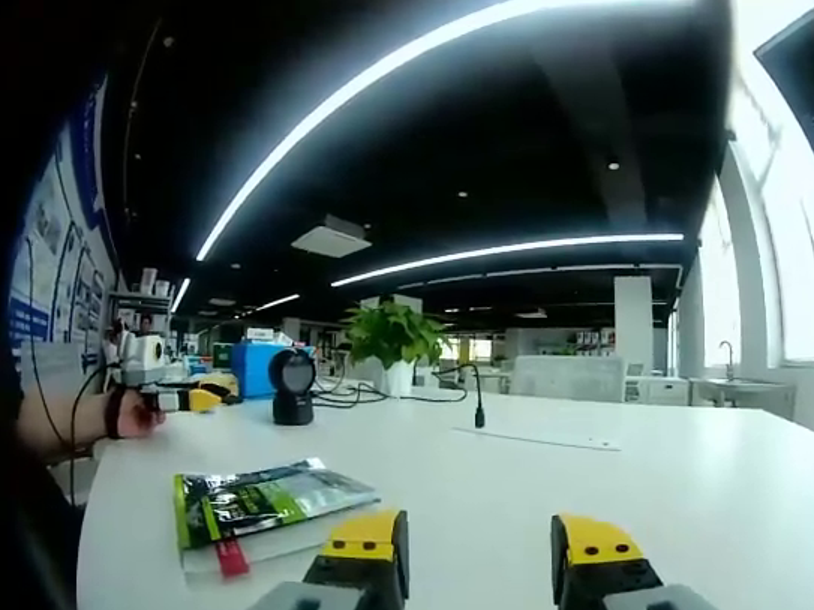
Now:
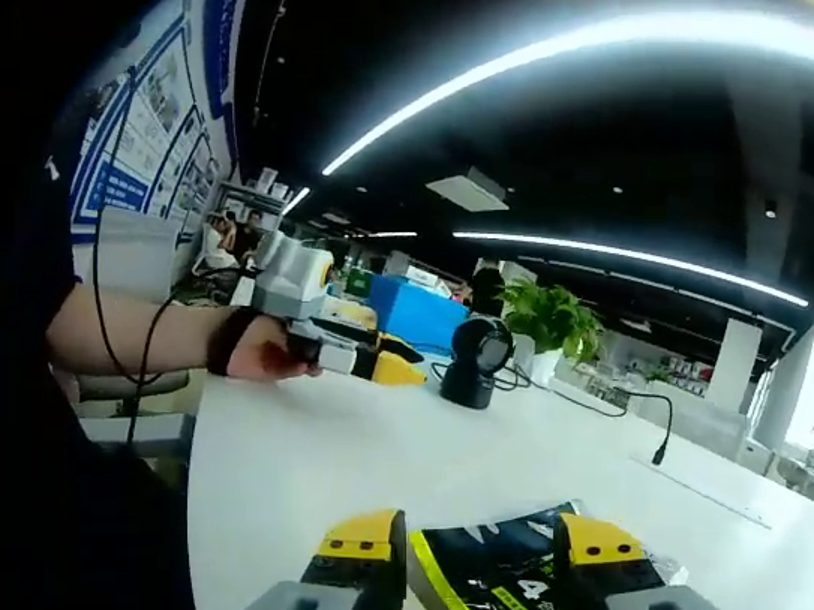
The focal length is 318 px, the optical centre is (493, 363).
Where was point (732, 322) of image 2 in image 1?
[618, 280]
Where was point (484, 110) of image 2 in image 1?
[325, 157]
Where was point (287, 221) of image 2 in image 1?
[178, 317]
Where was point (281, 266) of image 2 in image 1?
[129, 351]
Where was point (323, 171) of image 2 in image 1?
[197, 258]
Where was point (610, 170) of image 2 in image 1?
[451, 177]
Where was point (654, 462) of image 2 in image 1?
[477, 426]
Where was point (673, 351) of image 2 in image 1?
[575, 326]
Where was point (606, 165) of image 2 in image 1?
[446, 174]
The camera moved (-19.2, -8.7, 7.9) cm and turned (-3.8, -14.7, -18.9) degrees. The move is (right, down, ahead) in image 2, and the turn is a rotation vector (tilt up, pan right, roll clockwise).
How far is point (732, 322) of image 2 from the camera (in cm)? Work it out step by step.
Match in image 1: (618, 280)
Lens distortion: too large to triangulate
Estimated depth: about 427.1 cm
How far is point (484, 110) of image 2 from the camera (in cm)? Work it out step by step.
Match in image 1: (325, 157)
Lens distortion: too large to triangulate
Estimated depth: about 226.6 cm
